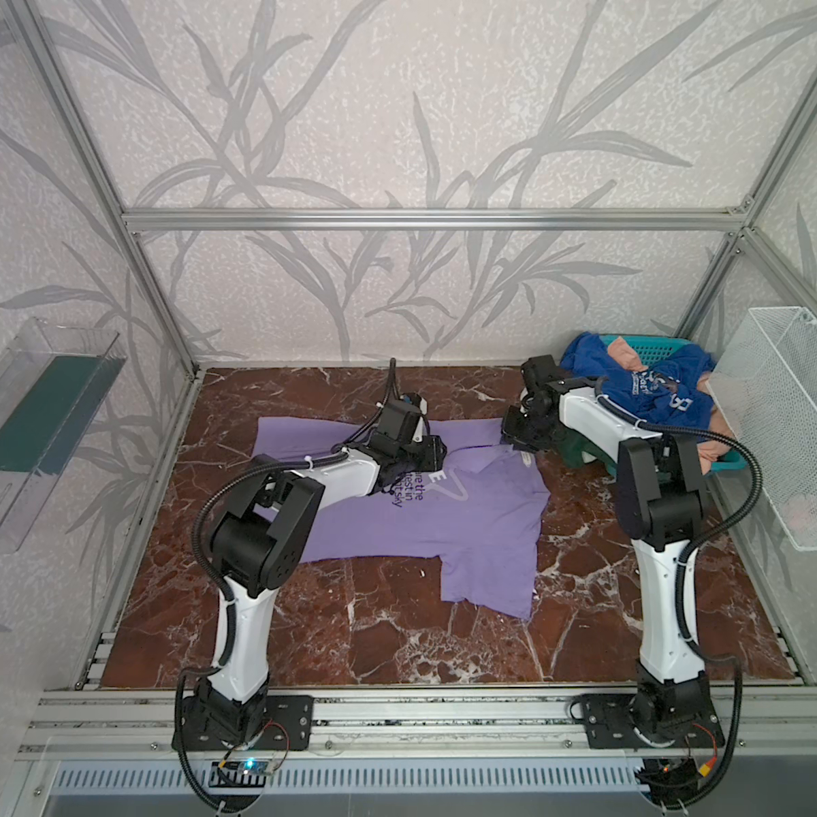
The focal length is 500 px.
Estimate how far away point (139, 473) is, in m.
1.061
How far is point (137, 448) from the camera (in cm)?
106.4
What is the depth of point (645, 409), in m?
1.061
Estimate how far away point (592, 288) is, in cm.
112.9
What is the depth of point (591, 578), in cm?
90.1
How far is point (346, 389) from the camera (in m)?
1.205
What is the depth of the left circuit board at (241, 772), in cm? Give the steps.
Physical span ≈ 9.1 cm
Edges: (210, 772), (272, 772)
Span in pixels = 272 − 210 = 62 px
Depth = focal length × physical span ÷ span in pixels = 500 × 9.1 ÷ 62 = 73.4 cm
